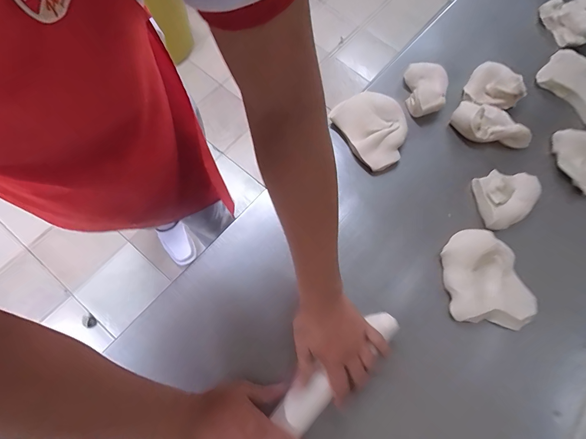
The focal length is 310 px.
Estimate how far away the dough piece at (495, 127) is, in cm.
63.5
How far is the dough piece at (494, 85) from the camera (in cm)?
66.9
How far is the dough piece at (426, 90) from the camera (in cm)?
66.3
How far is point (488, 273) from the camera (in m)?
0.508
